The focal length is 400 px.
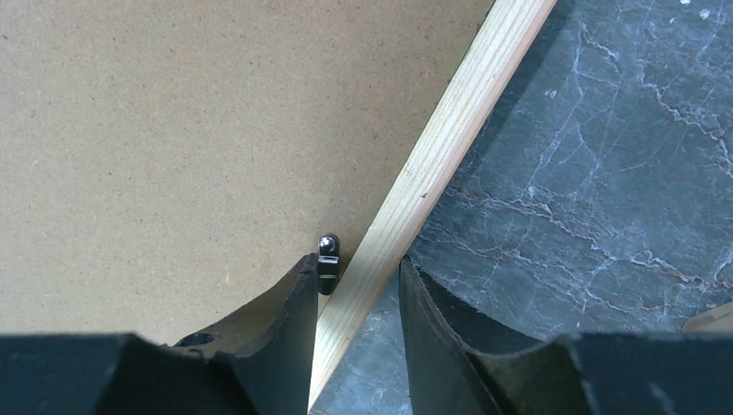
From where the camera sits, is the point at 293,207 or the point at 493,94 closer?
the point at 493,94

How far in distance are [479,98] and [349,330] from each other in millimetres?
93

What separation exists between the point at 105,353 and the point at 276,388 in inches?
1.64

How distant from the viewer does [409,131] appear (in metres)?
0.138

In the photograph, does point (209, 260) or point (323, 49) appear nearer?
point (323, 49)

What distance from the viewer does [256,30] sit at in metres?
0.139

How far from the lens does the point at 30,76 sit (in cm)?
15.8

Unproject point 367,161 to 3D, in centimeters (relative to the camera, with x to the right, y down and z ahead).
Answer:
(0.0, -1.6, 14.2)

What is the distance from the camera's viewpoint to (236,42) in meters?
0.141

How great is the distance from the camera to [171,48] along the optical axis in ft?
0.477

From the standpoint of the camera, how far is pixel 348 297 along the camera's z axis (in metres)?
0.147

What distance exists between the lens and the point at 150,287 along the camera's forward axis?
0.161 meters

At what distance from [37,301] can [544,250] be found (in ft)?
0.704

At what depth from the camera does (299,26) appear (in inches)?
5.36

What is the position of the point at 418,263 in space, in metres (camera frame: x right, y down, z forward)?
(0.020, 0.022, 0.157)

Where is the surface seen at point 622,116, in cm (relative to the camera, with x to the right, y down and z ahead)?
(8.5, -3.0, 13.4)

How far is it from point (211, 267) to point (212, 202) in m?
0.026

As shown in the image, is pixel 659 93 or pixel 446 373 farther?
pixel 659 93

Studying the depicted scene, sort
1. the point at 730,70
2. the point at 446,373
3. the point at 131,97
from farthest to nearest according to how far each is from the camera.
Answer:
the point at 131,97 > the point at 730,70 > the point at 446,373

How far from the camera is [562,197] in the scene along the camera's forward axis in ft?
0.468

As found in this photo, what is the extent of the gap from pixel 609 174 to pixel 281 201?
0.382 feet

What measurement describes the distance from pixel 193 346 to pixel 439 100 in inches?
4.11

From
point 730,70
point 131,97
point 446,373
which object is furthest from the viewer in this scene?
point 131,97
